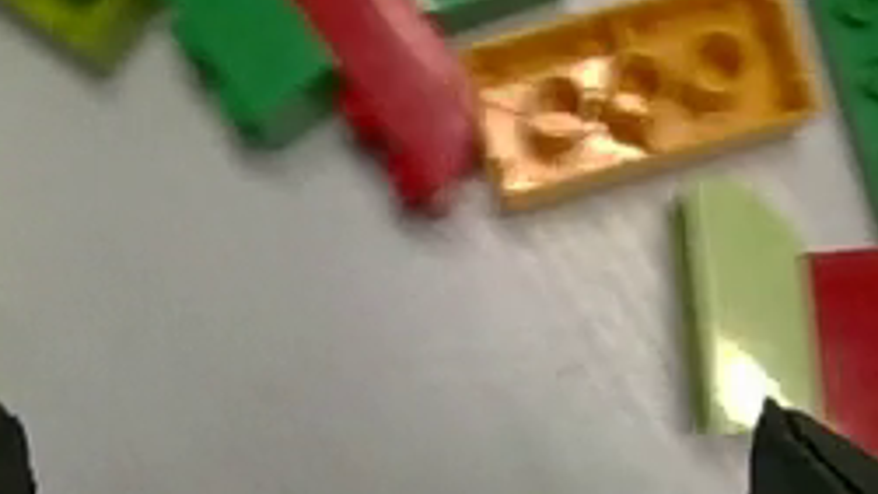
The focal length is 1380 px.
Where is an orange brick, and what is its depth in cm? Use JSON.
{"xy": [634, 89], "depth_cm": 27.4}
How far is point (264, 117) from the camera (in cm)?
26.3
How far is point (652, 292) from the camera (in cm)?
28.3
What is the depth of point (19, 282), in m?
0.292
